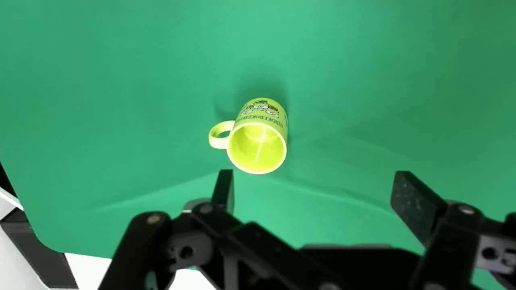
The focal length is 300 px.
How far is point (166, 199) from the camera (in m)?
0.62
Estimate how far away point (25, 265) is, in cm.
126.5
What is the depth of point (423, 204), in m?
0.13
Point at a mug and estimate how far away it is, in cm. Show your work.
Position in the image: (259, 145)
Edge pixels: (229, 159), (286, 117)
Span in the image = sqrt((286 - 229)^2 + (159 - 117)^2) = 71 px
Physical span ≈ 11.1 cm
Depth = focal length * physical span / span in the image = 300 * 11.1 / 71 = 46.9 cm
